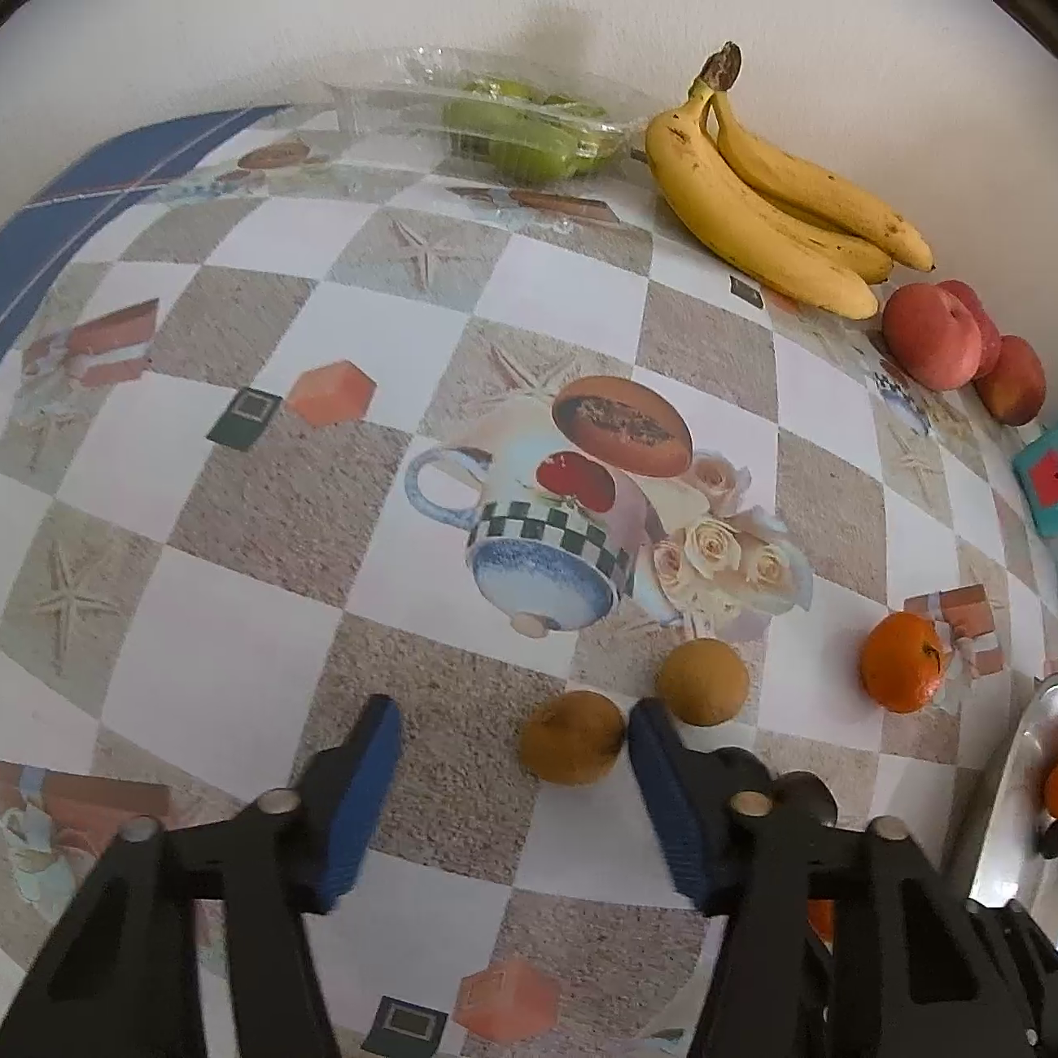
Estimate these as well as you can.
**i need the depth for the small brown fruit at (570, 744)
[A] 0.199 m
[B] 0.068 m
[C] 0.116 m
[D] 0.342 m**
C

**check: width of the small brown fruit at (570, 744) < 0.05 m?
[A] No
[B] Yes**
B

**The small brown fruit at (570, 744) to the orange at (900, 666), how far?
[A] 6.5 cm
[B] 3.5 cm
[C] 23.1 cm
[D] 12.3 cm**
D

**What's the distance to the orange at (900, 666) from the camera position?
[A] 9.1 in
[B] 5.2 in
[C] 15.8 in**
B

